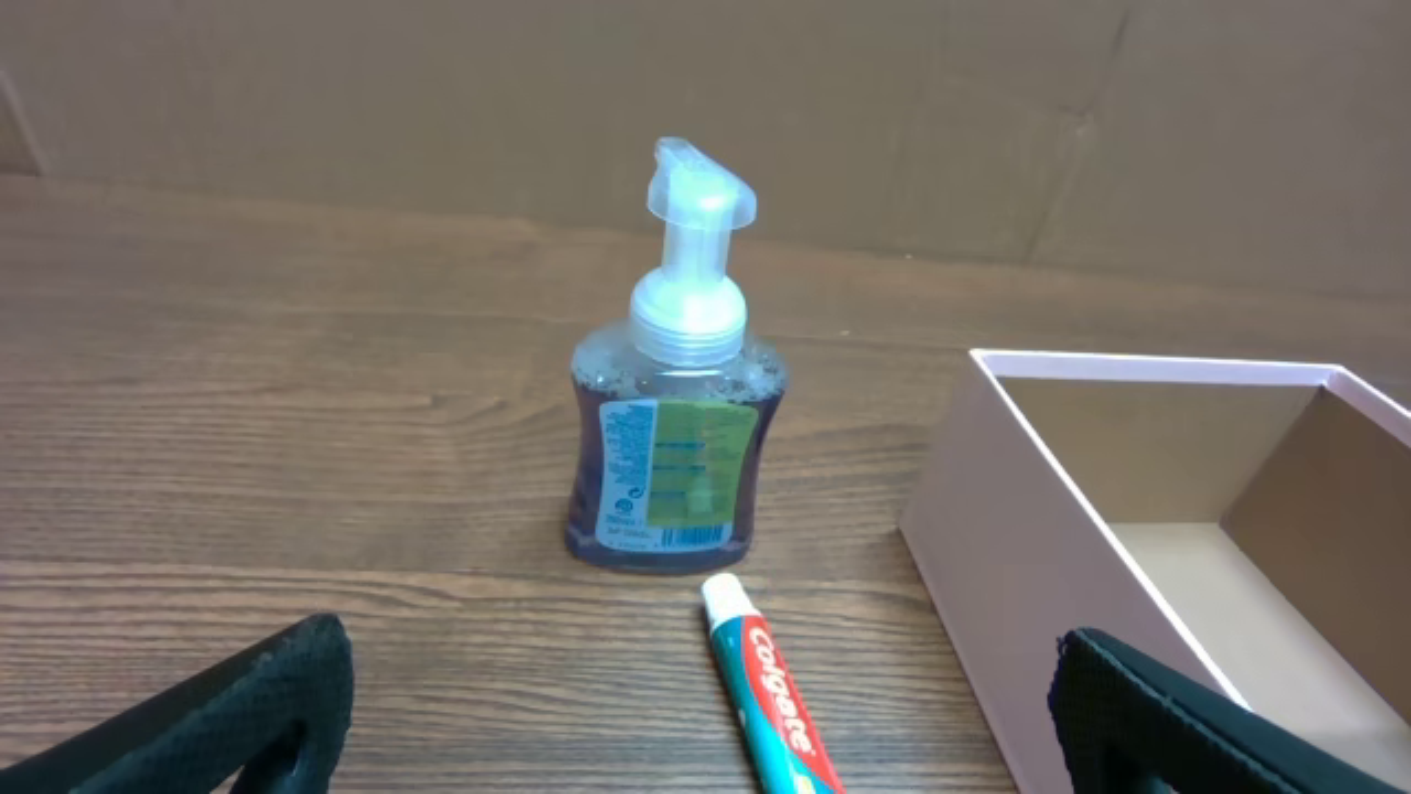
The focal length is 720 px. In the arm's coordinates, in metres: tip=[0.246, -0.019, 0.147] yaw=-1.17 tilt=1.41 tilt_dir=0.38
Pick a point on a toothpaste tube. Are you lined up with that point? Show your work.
Toothpaste tube: at (768, 711)
Going straight down, the gripper lands: below the image
Offset right in the image ≈ 0.041 m
Offset up in the image ≈ 0.079 m
Image right, in the arm's axes = (cos(yaw), sin(yaw)) = (cos(-1.17), sin(-1.17)) = (0.390, -0.921)
Image up, in the arm's axes = (-sin(yaw), cos(yaw)) = (0.921, 0.390)
Move = offset right · image right + offset up · image up = 0.041 · (0.390, -0.921) + 0.079 · (0.921, 0.390) = (0.089, -0.007) m
New position = tip + move = (0.246, -0.019) + (0.089, -0.007) = (0.335, -0.026) m
Distance to move = √(0.089² + (-0.007)²) = 0.089 m
Lined up (within 0.02 m)? 0.089 ≥ 0.02, so no
